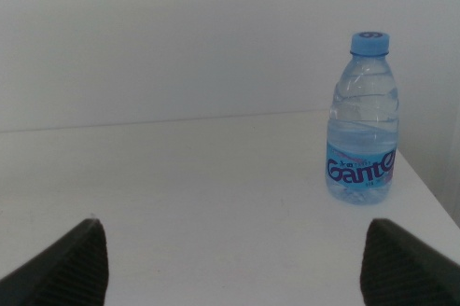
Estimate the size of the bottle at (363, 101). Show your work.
Real span ~ 15.9 cm
Endpoints: (359, 204), (367, 32)
Span in the image = sqrt((367 - 359)**2 + (204 - 32)**2) = 172 px
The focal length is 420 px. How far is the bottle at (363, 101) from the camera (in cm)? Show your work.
Depth = focal length * real span / span in the image = 420 * 15.9 / 172 = 38.8 cm
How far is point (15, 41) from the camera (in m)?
0.570
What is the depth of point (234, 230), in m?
0.391
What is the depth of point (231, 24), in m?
0.559
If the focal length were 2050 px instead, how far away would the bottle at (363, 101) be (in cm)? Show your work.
Depth = focal length * real span / span in the image = 2050 * 15.9 / 172 = 189.5 cm
